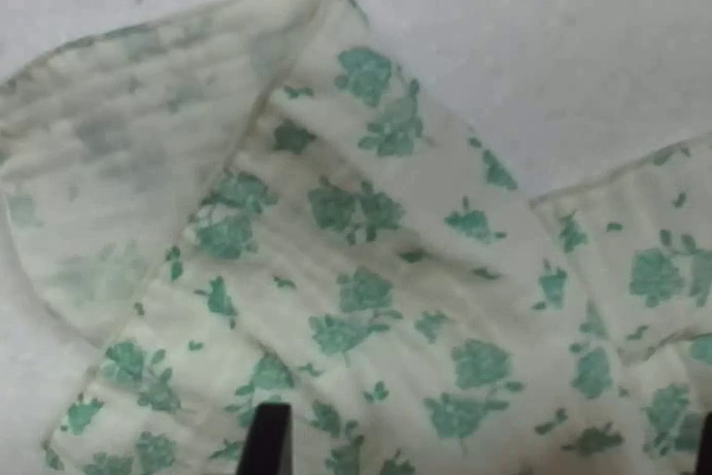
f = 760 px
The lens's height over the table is 20.4 centimetres.
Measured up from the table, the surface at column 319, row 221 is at 1.9 centimetres.
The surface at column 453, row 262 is 3.3 centimetres above the table.
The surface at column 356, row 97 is 3.5 centimetres above the table.
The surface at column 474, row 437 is 3.7 centimetres above the table.
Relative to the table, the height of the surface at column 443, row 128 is 2.8 centimetres.
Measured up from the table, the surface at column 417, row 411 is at 2.9 centimetres.
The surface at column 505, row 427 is 3.9 centimetres above the table.
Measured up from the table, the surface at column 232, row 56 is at 0.0 centimetres.
